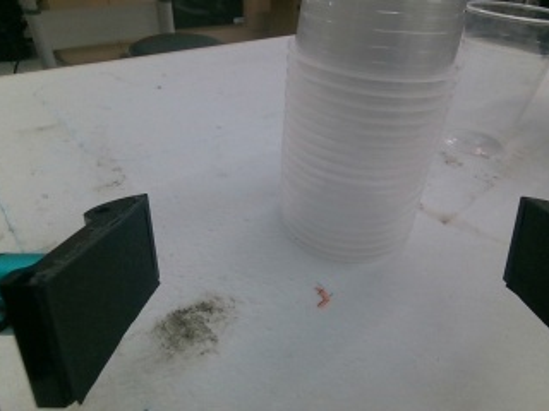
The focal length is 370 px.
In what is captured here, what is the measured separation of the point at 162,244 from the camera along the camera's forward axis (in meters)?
0.182

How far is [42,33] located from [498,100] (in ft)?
5.511

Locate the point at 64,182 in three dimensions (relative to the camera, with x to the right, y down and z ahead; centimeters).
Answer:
(-12.0, -1.3, 21.9)

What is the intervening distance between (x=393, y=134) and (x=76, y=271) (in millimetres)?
114

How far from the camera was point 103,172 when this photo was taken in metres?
0.229

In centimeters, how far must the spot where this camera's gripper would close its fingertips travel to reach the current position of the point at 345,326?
5.4

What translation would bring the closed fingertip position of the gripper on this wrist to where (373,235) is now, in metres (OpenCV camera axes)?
(0.028, 0.006, 0.054)

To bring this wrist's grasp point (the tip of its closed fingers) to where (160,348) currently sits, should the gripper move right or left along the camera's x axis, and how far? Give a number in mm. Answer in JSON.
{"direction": "left", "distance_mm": 58}

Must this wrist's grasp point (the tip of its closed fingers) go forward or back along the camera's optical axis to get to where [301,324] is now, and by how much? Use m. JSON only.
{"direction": "forward", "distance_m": 0.034}

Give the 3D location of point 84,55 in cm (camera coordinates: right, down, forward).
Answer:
(-75.3, -59.8, 152.4)

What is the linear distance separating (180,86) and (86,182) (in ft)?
0.540

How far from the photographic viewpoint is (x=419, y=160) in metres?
0.151

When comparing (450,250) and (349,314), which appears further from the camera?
(450,250)

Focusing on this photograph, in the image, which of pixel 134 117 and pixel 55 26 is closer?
pixel 134 117

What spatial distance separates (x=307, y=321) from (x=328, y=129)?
0.251 feet

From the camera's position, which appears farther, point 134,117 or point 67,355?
point 134,117

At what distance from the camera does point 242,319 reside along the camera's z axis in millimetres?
149

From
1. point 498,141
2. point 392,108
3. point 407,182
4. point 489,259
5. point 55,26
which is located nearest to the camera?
point 392,108

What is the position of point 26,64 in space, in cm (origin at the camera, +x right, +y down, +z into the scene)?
(-102.2, -58.5, 159.4)

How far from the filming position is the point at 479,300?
0.159 meters

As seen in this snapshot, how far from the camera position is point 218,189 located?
0.721 ft

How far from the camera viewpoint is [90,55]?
152.5 cm

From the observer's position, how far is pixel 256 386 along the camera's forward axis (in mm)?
127

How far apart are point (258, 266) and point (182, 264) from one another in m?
0.034

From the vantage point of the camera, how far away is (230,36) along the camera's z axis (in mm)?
2348

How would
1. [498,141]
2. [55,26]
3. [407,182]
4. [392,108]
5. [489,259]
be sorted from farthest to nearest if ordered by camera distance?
[55,26]
[498,141]
[489,259]
[407,182]
[392,108]

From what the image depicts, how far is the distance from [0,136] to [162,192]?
13.3 centimetres
